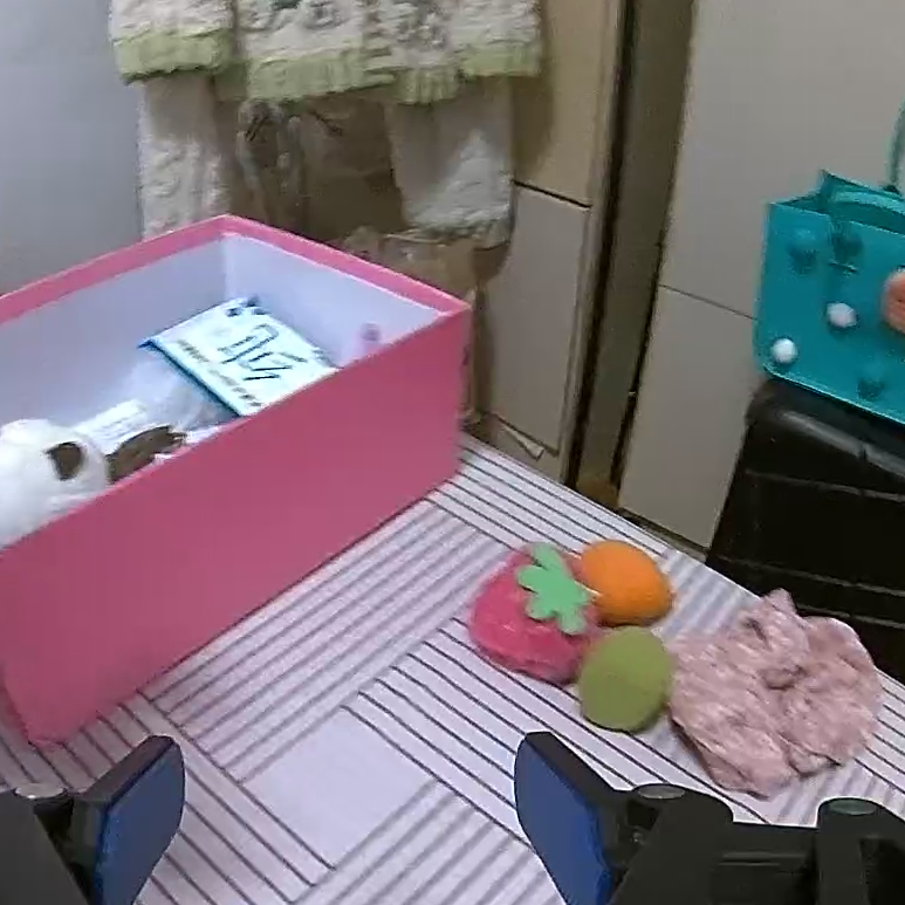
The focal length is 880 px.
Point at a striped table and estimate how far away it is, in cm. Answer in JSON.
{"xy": [360, 779], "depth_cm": 35.5}
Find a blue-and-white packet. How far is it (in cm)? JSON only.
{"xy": [242, 363], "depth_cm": 50.5}
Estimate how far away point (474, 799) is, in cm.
34.6
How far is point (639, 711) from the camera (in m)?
0.355
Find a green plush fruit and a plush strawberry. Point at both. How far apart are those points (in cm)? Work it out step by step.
Green plush fruit: pixel (625, 676), depth ~ 35.7 cm
Plush strawberry: pixel (529, 621), depth ~ 37.8 cm
Difference across the image ~ 4.4 cm
Depth difference = 37.8 - 35.7 = 2.1 cm
Straight-line distance = sqrt(difference across the image**2 + depth difference**2) = sqrt(4.4**2 + 2.1**2) = 4.9 cm
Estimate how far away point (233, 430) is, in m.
0.350
